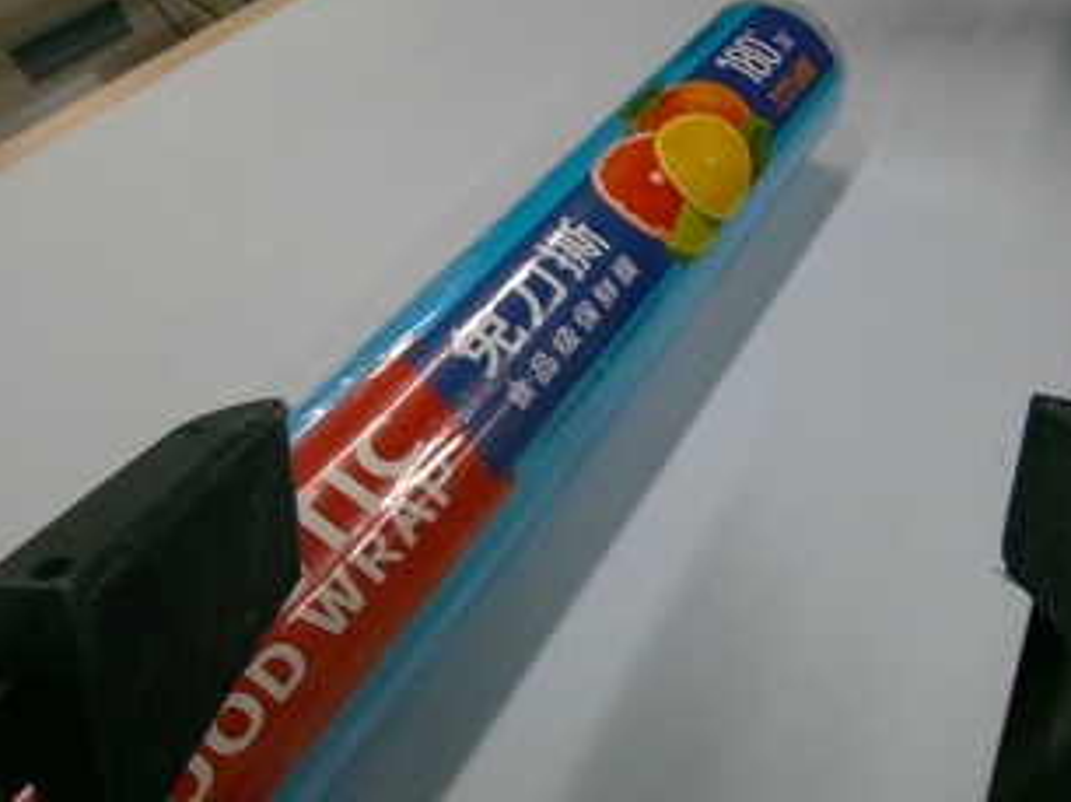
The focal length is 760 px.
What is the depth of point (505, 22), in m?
0.431
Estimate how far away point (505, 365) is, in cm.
16.6
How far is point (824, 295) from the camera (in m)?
0.232
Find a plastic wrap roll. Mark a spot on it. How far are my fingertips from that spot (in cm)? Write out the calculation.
Where the fingertips would meet: pixel (632, 432), depth ≈ 11.4 cm
Plastic wrap roll: pixel (449, 425), depth ≈ 15.7 cm
Forward = object depth - fingertip depth = 15.7 - 11.4 = 4.3 cm
Right of the fingertips ≈ -3.4 cm
Down from the fingertips ≈ 0.1 cm
Straight-line distance = √(forward² + right² + down²) = √(4.3² + (-3.4)² + 0.1²) = 5.5 cm
